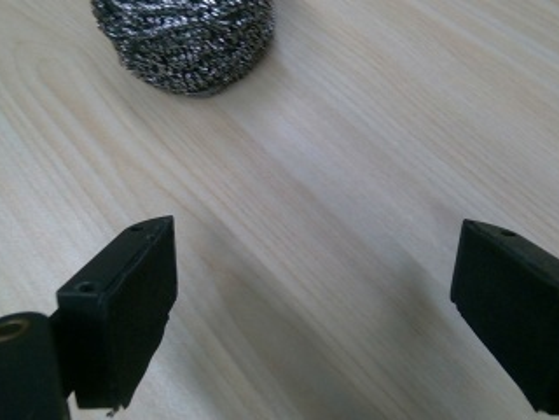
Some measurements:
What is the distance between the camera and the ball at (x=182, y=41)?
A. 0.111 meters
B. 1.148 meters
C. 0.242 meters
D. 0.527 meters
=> A
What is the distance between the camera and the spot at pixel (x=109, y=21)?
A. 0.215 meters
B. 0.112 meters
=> B
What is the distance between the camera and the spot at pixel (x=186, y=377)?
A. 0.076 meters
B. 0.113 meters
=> B
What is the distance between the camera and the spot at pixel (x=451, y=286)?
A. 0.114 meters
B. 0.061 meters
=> A
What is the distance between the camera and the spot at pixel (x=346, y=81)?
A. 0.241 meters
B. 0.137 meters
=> B
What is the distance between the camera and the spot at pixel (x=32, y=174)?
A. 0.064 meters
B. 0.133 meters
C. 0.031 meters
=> B
